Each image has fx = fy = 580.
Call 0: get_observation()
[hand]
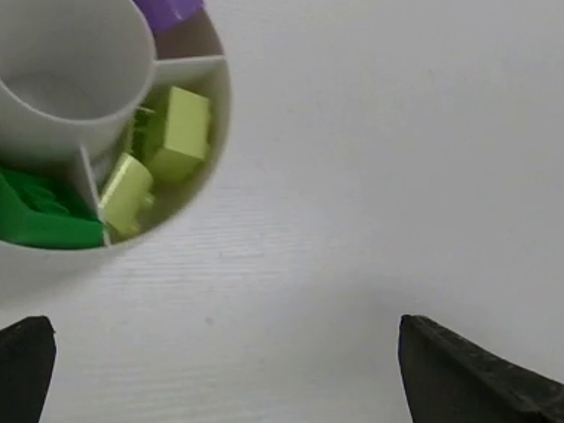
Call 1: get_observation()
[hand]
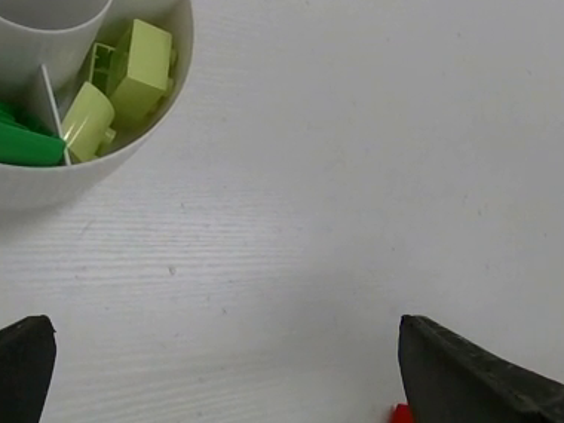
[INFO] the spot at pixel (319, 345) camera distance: 379 millimeters.
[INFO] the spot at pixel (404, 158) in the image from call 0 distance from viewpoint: 434 millimeters.
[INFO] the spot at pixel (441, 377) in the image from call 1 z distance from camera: 118 millimeters.
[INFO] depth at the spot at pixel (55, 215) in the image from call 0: 207 millimeters.
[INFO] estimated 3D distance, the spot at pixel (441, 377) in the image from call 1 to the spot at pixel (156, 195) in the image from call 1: 252 millimeters.
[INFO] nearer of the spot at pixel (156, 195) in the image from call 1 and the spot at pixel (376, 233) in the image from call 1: The spot at pixel (156, 195) in the image from call 1.
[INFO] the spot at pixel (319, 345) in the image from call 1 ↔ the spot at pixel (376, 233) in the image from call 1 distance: 96 millimeters.
